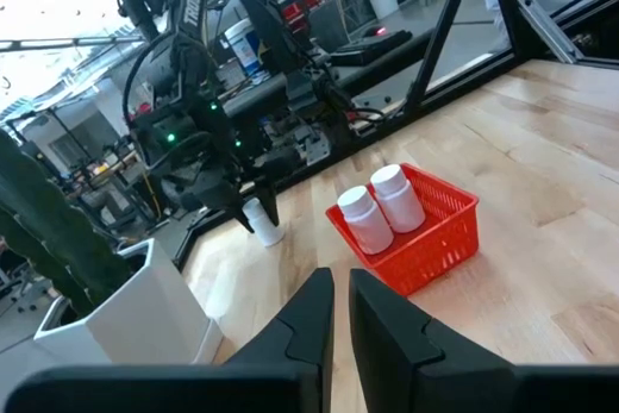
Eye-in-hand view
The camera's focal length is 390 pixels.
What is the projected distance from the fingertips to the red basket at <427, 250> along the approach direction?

21.8 centimeters more.

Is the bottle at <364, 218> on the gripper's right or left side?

For the bottle at <364, 218>, it's right.

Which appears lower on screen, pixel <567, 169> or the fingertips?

The fingertips are lower in the picture.

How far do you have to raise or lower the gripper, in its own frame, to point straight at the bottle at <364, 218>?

The up/down move of the end effector in its own frame that lines it up with the bottle at <364, 218> is 8.2 centimeters down.

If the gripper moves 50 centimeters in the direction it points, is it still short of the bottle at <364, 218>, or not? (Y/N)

N

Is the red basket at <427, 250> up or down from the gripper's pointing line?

Move the gripper down.

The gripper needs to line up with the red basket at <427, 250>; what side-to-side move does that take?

Close to 9.8 centimeters to the right.

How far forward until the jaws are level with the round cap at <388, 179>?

Roughly 30.9 centimeters ahead of the tips.

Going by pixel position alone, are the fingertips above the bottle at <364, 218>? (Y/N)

N.

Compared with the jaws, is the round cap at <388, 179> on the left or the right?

That's right.

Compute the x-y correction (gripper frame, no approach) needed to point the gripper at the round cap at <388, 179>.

Move the gripper 7.8 centimeters to the right and 4.7 centimeters down.

